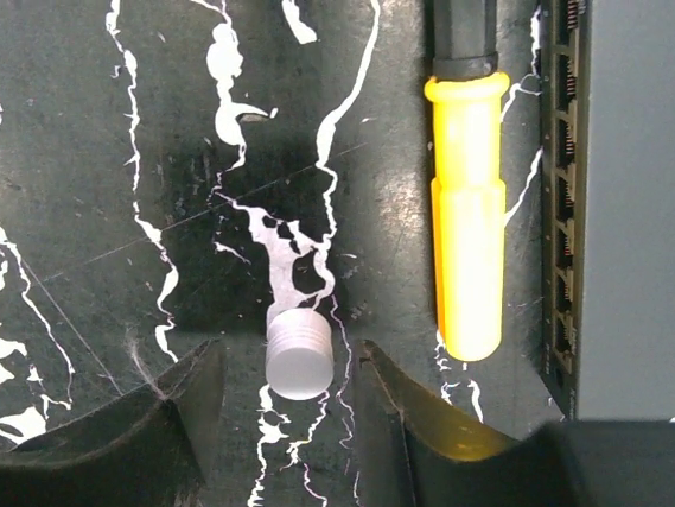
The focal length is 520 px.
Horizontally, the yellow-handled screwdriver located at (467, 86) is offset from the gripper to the right.
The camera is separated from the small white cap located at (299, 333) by 15.0 centimeters.
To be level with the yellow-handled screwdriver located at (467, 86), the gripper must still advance 2.5 centimeters.
